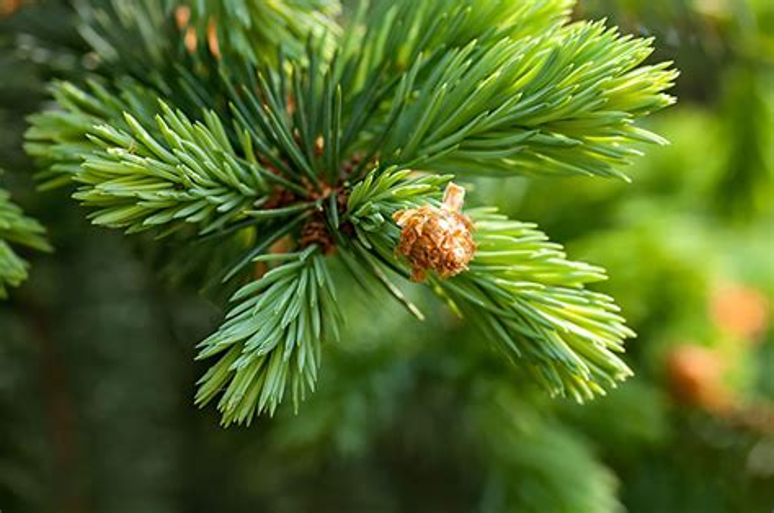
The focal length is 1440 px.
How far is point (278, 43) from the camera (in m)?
0.289
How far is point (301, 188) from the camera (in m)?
0.267
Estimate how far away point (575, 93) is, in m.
0.246
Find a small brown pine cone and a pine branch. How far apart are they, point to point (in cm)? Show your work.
Small brown pine cone: at (436, 237), depth ≈ 23.8 cm
Pine branch: at (513, 289), depth ≈ 25.6 cm
Difference in the image plane ≈ 1.7 cm
Depth difference = 25.6 - 23.8 = 1.8 cm
Distance = √(difference in the image plane² + depth difference²) = √(1.7² + 1.8²) = 2.5 cm
